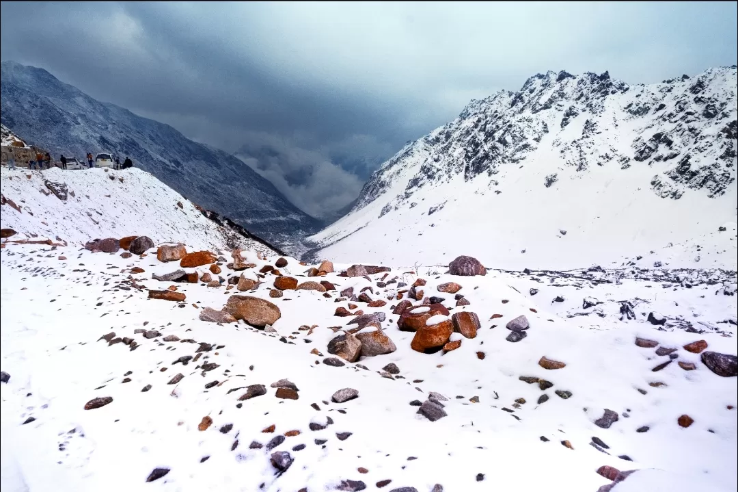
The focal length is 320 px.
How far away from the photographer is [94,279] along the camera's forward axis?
9.48 meters

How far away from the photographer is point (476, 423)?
411 centimetres

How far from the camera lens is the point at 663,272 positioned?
80.4ft

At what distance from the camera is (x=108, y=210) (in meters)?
25.5

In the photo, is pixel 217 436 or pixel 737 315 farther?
pixel 737 315

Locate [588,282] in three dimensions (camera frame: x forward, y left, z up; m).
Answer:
(17.52, -11.97, -1.98)

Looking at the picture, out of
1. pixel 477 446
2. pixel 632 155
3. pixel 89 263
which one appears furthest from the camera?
pixel 632 155

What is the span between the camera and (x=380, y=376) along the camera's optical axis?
5.58m

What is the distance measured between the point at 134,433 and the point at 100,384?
164 centimetres

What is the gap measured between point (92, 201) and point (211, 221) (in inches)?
383

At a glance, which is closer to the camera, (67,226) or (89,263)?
(89,263)

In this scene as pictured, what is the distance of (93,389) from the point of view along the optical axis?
498cm

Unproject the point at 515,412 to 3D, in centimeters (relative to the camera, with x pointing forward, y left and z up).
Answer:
(477, -218, -247)

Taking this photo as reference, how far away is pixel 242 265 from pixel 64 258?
6.49 metres

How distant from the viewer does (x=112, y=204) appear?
26312 millimetres

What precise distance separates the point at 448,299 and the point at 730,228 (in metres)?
40.9

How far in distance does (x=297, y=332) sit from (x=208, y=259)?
5.92 m

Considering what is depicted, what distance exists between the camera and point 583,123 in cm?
7162

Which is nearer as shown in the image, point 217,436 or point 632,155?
point 217,436

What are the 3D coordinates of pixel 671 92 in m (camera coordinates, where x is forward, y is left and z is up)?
(63.78, -60.18, 30.46)

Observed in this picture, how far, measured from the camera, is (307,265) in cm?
1314

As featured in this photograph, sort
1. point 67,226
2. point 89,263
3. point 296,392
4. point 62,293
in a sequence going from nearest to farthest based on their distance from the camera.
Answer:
1. point 296,392
2. point 62,293
3. point 89,263
4. point 67,226

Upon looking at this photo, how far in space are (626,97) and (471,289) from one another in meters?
89.0
